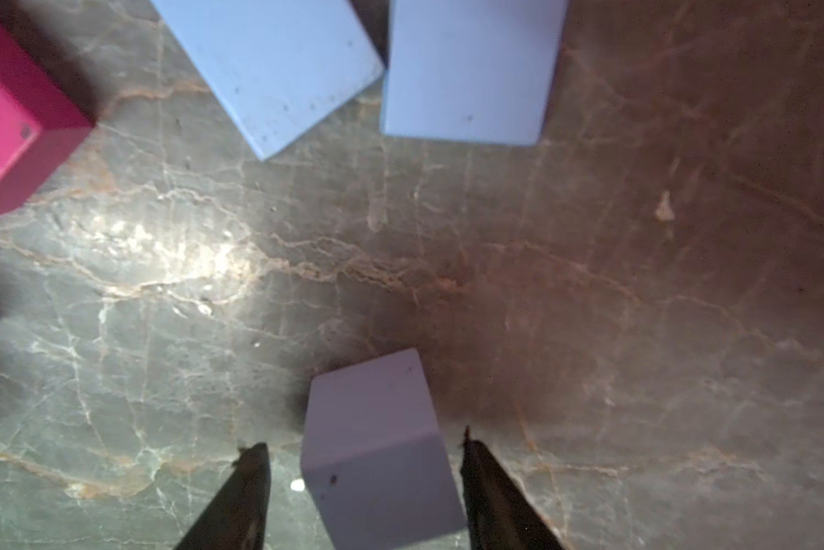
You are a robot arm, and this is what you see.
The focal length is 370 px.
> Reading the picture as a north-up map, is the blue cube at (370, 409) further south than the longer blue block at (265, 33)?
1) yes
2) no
1
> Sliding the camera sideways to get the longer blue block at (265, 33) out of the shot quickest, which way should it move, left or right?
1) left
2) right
2
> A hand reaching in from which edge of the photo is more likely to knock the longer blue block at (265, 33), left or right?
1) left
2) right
1
